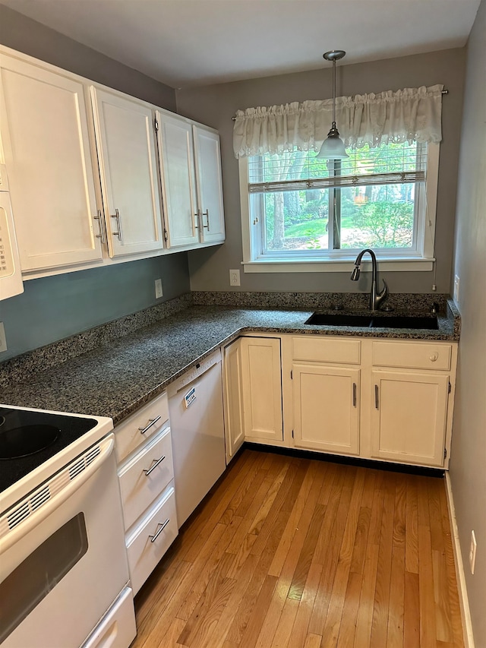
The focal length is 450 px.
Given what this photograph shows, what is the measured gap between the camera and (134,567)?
170 cm

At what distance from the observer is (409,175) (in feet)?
9.12

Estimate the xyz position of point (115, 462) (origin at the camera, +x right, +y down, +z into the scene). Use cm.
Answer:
(-43, 47, 154)

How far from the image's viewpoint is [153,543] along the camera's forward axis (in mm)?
1838

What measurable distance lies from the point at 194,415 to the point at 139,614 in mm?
828

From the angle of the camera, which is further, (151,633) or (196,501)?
(196,501)

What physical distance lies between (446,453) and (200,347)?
1455mm

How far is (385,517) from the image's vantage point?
2.27 meters

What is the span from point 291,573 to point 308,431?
0.89m

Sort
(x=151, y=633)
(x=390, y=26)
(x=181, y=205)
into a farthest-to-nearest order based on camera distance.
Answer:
1. (x=181, y=205)
2. (x=390, y=26)
3. (x=151, y=633)

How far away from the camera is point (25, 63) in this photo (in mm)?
1587

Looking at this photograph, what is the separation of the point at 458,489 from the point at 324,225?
70.6 inches

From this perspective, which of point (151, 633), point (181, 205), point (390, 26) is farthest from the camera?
point (181, 205)

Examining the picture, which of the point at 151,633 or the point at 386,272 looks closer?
the point at 151,633

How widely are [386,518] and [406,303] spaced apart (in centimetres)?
131

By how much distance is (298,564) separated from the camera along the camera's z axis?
2010 millimetres

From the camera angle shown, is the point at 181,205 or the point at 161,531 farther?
the point at 181,205

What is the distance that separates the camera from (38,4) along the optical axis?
1.83 meters

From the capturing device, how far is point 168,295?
10.2ft

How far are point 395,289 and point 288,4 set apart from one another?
1.70 m

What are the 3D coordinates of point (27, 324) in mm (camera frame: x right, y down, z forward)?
(-941, 3, 1970)

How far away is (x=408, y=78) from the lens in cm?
263

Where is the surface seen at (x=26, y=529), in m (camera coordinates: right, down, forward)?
(-0.53, 0.51, 1.11)
